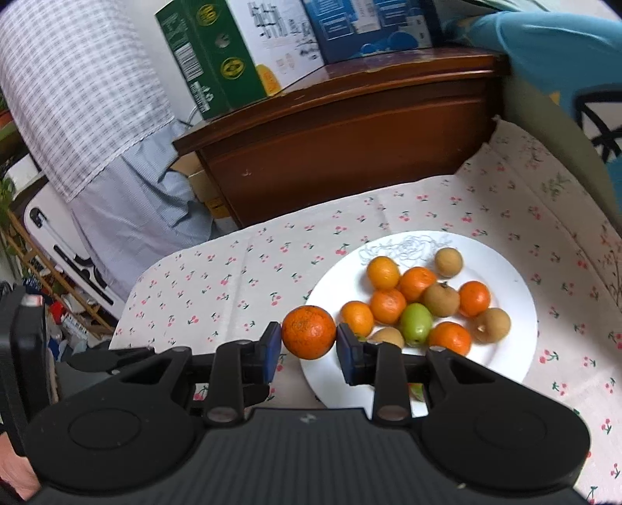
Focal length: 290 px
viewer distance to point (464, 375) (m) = 0.07
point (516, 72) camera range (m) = 0.22
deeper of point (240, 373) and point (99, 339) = point (99, 339)
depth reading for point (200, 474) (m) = 0.04
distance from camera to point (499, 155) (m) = 0.29
